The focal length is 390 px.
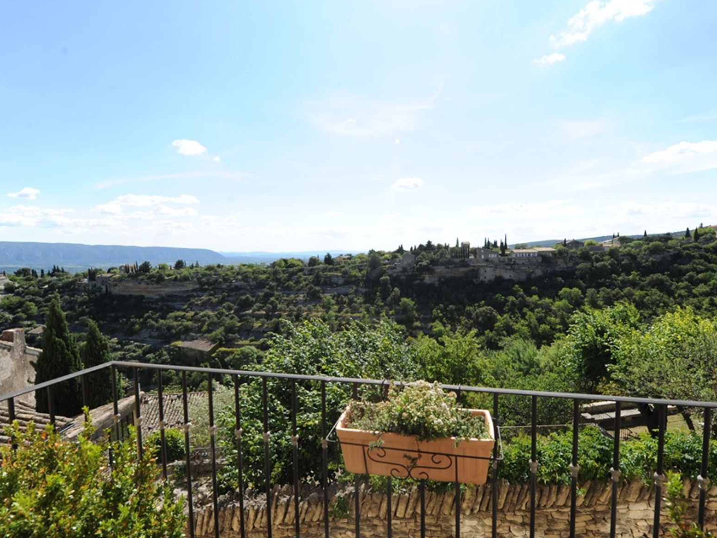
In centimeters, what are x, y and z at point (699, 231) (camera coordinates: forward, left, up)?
(4110, -3807, 414)

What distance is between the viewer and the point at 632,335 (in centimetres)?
1016

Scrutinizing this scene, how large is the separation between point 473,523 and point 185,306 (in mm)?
40359

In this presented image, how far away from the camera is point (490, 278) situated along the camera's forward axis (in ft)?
116

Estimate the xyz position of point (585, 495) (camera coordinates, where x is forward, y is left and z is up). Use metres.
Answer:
(3.11, -1.88, -1.87)

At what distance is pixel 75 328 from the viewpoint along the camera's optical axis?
35.5 m

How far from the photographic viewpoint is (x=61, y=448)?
1.44m

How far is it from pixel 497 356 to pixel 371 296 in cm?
2064

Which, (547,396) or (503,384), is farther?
(503,384)

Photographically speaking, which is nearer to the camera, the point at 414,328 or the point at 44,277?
the point at 414,328

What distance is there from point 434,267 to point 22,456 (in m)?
38.3

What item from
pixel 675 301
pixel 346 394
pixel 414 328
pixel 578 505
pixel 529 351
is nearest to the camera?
pixel 578 505

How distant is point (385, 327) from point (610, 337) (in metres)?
6.88

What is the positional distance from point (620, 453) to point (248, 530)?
12.6ft

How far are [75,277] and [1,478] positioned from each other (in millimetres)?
53736

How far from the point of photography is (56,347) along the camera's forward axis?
1306 cm

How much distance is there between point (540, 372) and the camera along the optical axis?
12.9m

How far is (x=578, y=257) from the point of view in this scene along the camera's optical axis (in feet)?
110

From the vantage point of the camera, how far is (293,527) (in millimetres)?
3030

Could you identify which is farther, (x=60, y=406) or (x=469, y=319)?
(x=469, y=319)

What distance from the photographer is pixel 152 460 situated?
1.58m

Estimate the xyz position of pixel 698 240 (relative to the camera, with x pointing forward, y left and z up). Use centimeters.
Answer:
(3247, -2999, 250)

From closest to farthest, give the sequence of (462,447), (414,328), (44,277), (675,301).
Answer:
(462,447) < (675,301) < (414,328) < (44,277)
